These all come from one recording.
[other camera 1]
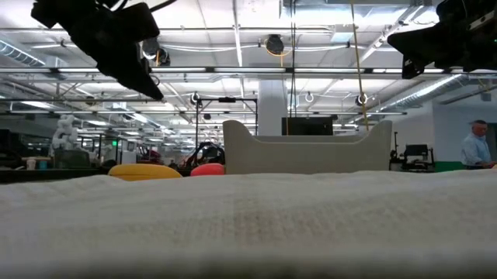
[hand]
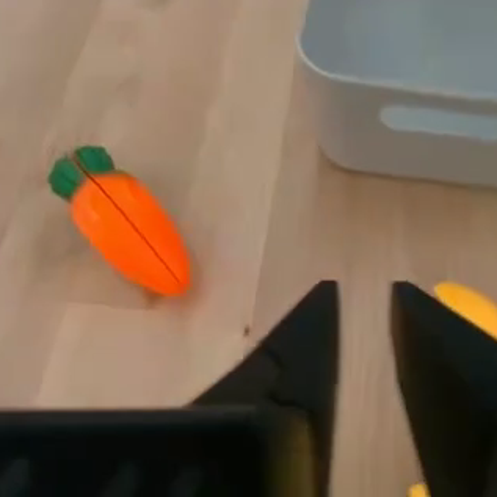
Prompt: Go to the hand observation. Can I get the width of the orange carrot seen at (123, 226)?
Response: roughly 36 mm

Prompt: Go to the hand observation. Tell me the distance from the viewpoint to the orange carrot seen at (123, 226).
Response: roughly 236 mm

